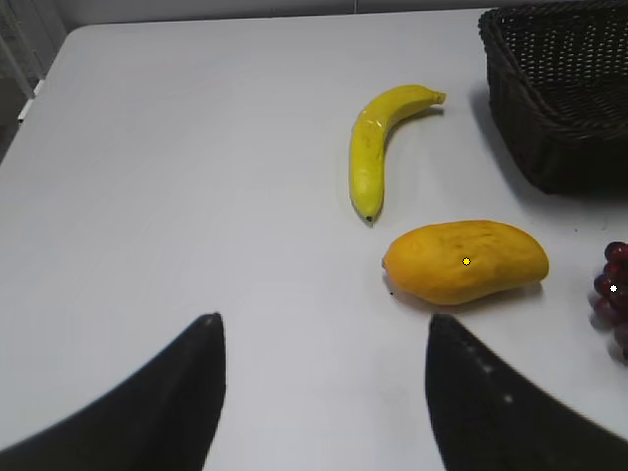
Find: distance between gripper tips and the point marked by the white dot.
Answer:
That's about 275 mm.
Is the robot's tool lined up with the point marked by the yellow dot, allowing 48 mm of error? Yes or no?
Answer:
No.
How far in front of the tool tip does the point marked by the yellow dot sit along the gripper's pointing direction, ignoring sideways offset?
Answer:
About 190 mm.
